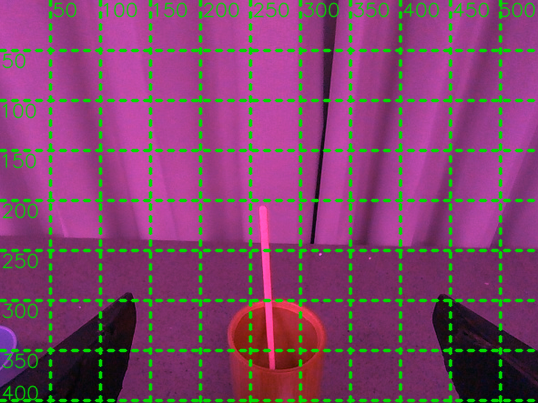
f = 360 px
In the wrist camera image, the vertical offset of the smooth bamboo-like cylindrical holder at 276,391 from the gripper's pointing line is 17.8 cm down.
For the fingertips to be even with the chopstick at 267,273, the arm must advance 17.4 cm.
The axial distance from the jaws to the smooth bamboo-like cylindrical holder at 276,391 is 9.7 cm.
